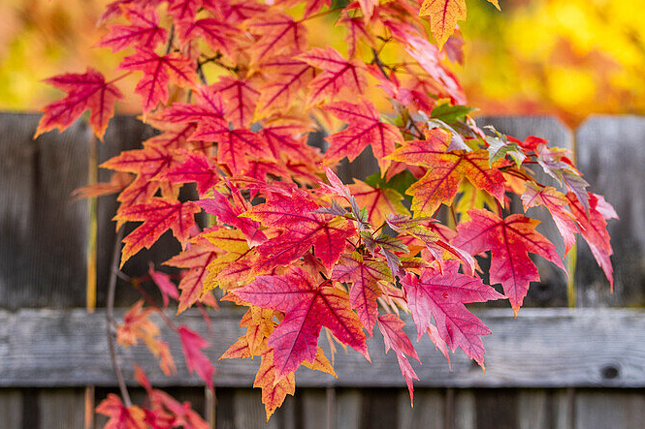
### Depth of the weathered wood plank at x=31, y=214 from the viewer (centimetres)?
~98 centimetres

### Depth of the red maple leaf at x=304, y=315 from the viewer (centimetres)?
~54 centimetres

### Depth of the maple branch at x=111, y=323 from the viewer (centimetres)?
~88 centimetres

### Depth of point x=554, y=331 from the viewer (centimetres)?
~96 centimetres

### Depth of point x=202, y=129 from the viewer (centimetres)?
~68 centimetres

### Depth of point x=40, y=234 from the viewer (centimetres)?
~98 centimetres

